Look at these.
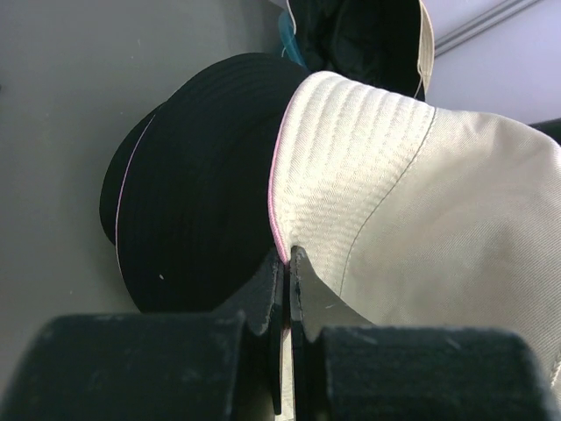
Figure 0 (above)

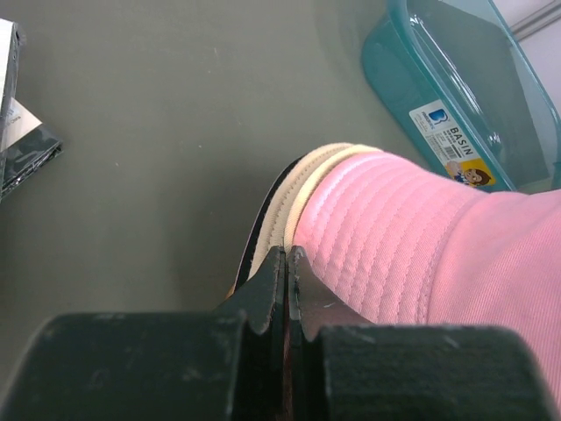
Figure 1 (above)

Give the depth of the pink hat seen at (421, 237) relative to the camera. roughly 13.1 centimetres
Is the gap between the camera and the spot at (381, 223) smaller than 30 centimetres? yes
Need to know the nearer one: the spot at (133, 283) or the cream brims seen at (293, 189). the cream brims seen at (293, 189)
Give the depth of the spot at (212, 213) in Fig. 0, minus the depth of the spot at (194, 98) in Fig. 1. -9.9 centimetres
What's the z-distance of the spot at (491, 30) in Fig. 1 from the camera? roughly 49.1 centimetres
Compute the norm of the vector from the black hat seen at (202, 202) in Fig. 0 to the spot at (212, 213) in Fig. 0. roughly 0.9 centimetres
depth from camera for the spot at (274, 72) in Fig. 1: roughly 33.9 centimetres
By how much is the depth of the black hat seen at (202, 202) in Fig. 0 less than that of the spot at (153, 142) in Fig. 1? 7.0 centimetres
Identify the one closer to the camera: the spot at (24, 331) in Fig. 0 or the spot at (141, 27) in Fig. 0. the spot at (24, 331) in Fig. 0
